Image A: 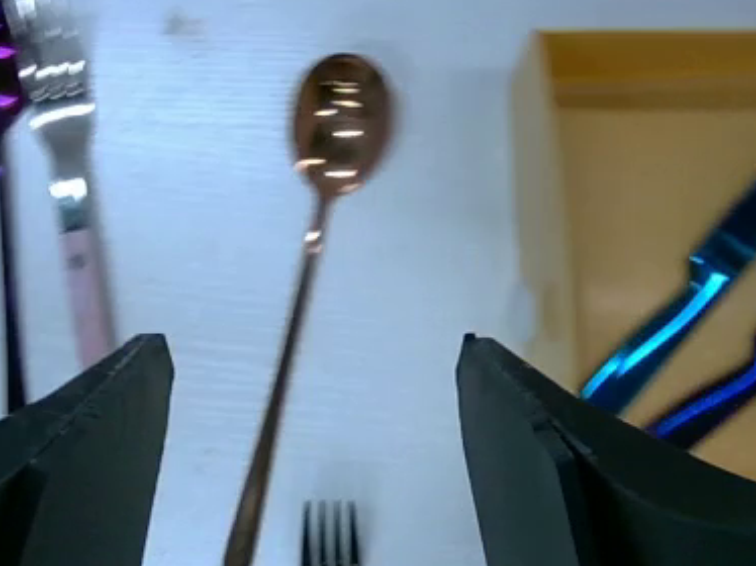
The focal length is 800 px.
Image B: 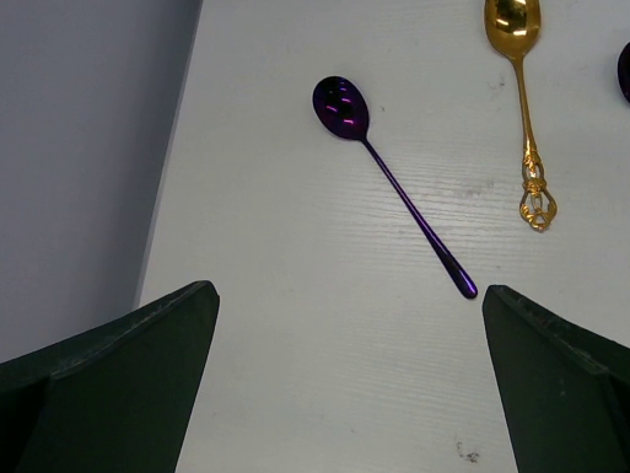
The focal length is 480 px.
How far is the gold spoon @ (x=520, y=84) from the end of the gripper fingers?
284 millimeters
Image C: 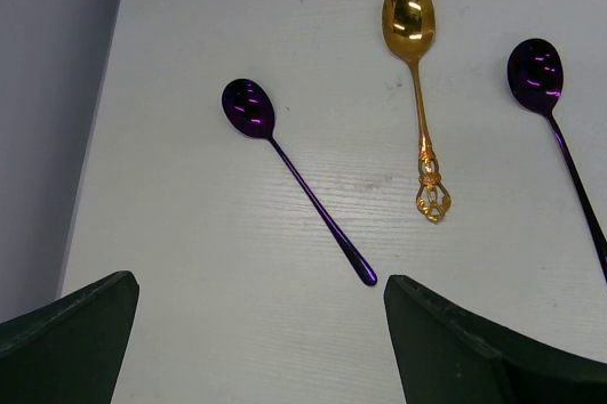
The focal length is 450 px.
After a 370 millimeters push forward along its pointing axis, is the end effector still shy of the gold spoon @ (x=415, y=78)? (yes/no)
No
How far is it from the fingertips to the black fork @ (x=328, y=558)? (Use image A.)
189 millimeters
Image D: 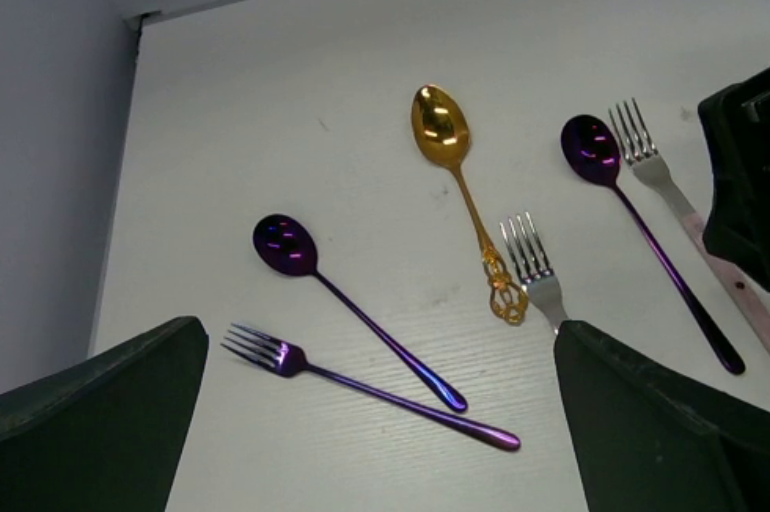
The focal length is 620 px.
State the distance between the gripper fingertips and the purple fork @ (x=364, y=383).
275 millimeters
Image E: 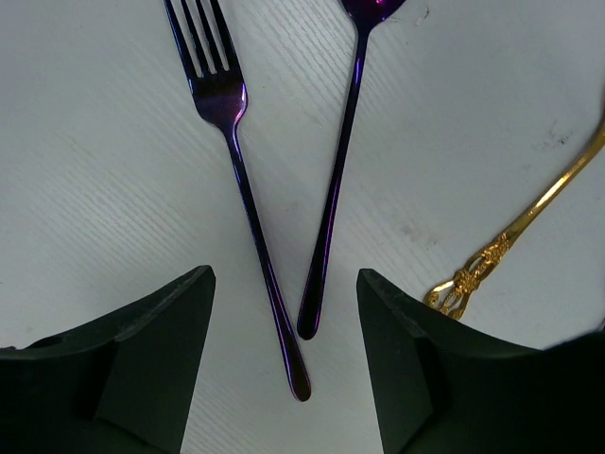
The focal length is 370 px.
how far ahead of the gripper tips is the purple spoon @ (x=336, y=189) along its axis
48 millimeters
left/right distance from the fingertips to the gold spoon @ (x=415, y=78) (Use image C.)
118 millimeters to the right
